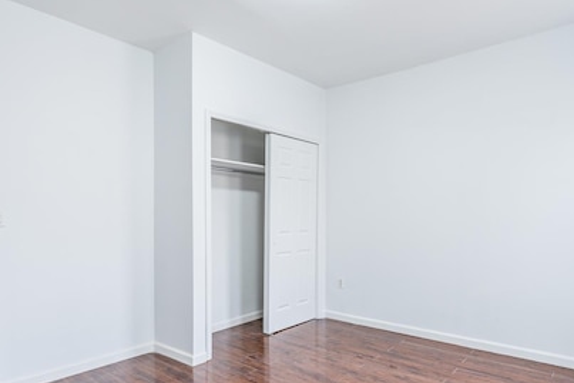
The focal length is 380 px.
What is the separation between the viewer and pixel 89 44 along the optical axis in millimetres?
3378

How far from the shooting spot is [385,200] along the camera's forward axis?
4.27m

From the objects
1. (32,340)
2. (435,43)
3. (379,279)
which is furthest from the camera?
(379,279)

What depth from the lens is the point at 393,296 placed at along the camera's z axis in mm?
4121

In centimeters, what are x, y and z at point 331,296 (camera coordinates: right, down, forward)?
(57, 134, 471)

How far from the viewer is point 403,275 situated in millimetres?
4055

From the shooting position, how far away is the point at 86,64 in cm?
336

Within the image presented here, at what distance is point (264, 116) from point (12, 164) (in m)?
2.19

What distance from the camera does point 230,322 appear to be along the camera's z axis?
14.3 feet

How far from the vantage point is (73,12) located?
10.2 feet

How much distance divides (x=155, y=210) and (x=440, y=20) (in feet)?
9.81

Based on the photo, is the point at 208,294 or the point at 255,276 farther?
the point at 255,276

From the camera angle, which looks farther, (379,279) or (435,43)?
(379,279)

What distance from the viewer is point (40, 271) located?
3006 mm

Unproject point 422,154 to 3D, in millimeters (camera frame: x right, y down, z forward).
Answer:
(1454, -386, 4000)

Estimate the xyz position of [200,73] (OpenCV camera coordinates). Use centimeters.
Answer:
(-75, -103, 346)

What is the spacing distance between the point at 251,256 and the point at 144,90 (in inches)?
87.4

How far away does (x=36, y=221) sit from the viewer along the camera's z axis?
3009mm

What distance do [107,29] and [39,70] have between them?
643mm

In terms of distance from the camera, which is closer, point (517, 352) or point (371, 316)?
point (517, 352)

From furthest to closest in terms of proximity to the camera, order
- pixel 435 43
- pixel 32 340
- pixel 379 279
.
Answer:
pixel 379 279 > pixel 435 43 > pixel 32 340

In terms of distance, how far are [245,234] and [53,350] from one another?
2239mm

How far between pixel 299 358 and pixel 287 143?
2285mm
